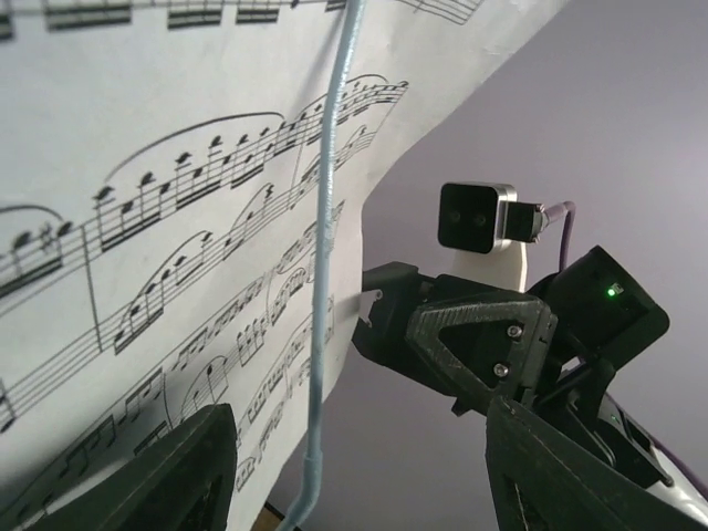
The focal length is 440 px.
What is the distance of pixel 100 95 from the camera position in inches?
1.84

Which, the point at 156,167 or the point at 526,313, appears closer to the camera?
the point at 156,167

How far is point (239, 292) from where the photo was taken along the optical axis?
10.8 cm

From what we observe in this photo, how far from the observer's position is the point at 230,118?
0.227 ft

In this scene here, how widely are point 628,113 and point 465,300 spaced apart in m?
0.450

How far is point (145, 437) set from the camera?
9.4 cm

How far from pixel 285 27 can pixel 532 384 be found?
0.703 feet

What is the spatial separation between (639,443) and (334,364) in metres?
0.227

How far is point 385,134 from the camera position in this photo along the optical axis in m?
0.151

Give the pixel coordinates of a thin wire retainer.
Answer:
(323, 254)

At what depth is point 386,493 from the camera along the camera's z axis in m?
0.690

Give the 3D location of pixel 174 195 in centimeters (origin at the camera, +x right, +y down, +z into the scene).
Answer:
(-2.8, -1.1, 6.6)

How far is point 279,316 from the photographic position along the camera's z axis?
0.465 feet

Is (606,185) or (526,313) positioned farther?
(606,185)

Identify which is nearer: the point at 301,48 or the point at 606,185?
the point at 301,48

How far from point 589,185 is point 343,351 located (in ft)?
1.483

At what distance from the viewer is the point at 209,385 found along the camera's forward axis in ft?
0.372

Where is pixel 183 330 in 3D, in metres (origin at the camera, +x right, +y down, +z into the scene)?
(-0.036, 0.013, 0.089)
